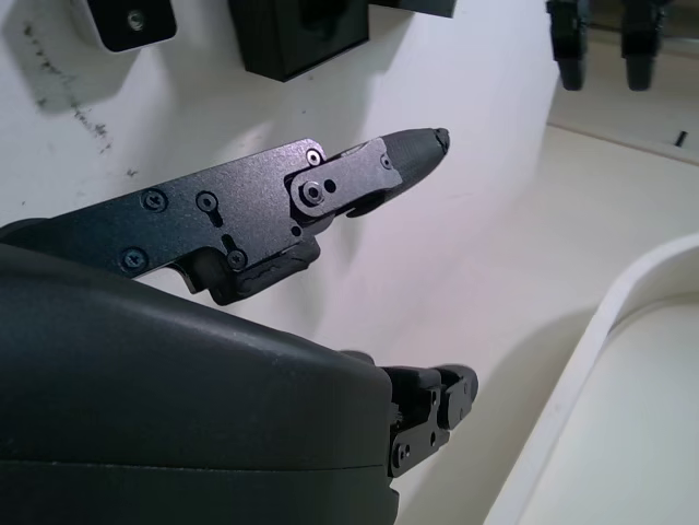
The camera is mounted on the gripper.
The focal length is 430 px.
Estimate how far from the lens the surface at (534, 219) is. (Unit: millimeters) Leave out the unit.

1226

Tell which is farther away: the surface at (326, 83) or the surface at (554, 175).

surface at (554, 175)

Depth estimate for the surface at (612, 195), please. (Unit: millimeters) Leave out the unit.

1268

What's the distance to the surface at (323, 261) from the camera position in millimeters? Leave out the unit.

455

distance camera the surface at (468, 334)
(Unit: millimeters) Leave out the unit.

1005

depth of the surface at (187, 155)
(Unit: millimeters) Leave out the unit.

275

